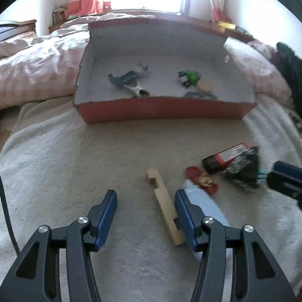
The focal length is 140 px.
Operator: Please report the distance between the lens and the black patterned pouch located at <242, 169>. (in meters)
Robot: 0.125 m
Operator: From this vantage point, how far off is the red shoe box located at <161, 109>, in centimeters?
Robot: 17.9 cm
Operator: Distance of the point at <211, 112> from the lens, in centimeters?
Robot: 19.4 cm
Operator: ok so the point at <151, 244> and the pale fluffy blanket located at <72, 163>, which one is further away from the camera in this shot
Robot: The pale fluffy blanket located at <72, 163>
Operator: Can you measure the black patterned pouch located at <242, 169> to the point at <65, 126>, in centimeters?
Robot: 23.8 cm
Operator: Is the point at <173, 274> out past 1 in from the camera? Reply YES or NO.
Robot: YES
